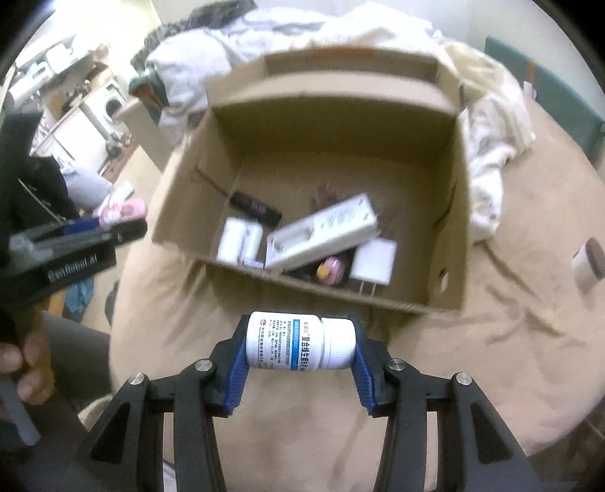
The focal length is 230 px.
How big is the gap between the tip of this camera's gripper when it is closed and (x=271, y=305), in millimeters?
134

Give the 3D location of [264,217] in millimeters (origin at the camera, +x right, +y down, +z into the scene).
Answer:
(-47, -58, 293)

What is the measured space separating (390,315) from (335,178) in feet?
0.591

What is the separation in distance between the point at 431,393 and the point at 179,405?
3.26 inches

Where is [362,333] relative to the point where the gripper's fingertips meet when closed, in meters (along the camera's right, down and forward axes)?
(0.027, -0.004, -0.029)

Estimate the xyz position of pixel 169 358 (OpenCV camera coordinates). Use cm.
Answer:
(-16.8, 12.2, 24.6)

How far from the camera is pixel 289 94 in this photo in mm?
195

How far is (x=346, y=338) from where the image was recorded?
0.320 ft

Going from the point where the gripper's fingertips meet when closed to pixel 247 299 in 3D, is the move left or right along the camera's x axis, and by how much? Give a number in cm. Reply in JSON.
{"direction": "left", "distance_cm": 6.4}

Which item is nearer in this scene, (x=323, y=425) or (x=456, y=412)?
(x=456, y=412)

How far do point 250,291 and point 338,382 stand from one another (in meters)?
0.144

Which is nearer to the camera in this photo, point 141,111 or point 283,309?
point 283,309

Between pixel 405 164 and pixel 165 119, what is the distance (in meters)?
0.542

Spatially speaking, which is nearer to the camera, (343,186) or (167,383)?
(167,383)

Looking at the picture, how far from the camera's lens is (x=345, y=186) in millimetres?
280

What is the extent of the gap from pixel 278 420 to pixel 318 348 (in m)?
0.166

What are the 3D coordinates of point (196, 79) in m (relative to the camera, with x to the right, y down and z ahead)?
(-0.248, -0.436, 0.382)

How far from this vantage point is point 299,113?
0.713ft

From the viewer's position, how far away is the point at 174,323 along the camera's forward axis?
26.6 centimetres

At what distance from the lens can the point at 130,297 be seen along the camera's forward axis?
0.299 m

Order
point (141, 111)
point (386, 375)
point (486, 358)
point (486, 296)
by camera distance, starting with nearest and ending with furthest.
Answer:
point (386, 375) → point (486, 358) → point (486, 296) → point (141, 111)

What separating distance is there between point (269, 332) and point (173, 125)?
1.919 ft

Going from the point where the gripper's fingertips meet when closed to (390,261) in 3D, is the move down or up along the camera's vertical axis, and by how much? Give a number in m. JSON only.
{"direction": "up", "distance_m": 0.038}

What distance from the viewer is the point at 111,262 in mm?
126

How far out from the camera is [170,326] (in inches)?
10.46

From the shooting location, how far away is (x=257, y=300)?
10.35 inches

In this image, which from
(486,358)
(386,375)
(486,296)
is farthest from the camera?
(486,296)
